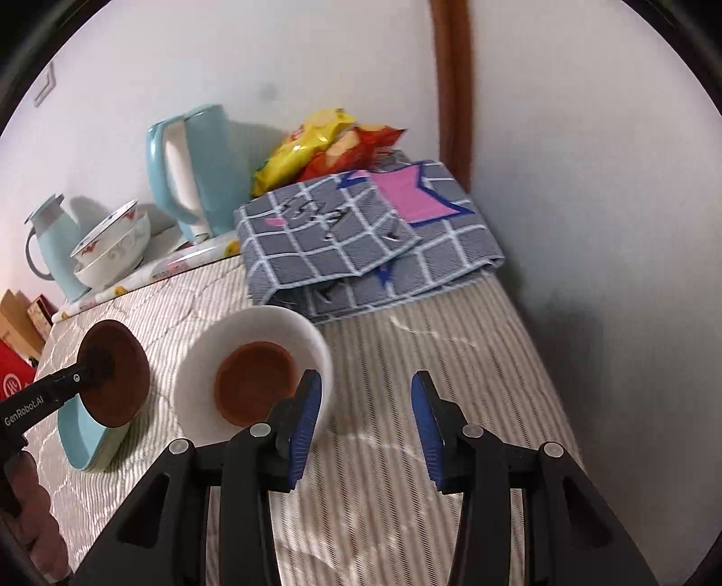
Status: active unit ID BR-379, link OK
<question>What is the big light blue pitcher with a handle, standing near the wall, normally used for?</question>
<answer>It is normally used for holding and pouring drinks.</answer>
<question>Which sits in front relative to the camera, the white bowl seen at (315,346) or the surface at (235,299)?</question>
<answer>the white bowl seen at (315,346)</answer>
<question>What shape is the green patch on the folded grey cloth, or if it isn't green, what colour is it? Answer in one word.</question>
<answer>Pink</answer>
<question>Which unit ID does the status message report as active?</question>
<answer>The active unit ID is BR-379.</answer>
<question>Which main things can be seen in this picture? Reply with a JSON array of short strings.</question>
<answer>["robot gripper", "white bowls", "light blue jugs", "snack packets", "folded grey checked cloth", "striped table covering", "brown round object", "wall"]</answer>
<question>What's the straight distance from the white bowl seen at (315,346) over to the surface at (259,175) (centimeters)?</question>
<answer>32.2 centimeters</answer>
